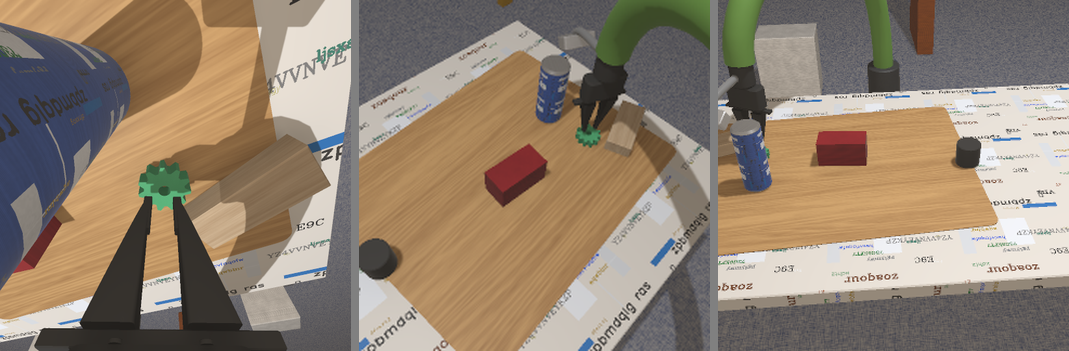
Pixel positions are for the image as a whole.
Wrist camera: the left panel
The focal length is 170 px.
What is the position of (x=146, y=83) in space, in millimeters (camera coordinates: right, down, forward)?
(-22, -67, 124)

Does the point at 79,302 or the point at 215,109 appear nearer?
the point at 215,109

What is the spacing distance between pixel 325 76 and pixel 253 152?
7.0 centimetres

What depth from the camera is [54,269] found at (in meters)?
0.239

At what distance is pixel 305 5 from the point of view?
11.1 centimetres

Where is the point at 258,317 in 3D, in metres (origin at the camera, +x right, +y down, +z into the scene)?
(0.529, 0.920, 1.175)

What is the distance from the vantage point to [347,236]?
50.11 inches

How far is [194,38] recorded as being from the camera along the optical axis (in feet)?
0.370

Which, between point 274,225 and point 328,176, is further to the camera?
point 274,225

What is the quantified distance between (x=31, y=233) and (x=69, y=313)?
0.428m

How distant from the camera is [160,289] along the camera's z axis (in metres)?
0.288

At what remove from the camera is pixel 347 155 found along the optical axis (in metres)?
0.916

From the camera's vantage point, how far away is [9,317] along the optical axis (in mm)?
316

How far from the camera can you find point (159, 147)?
0.496 ft

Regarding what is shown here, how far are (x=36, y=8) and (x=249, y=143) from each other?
0.173 meters

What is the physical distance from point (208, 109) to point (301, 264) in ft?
0.896
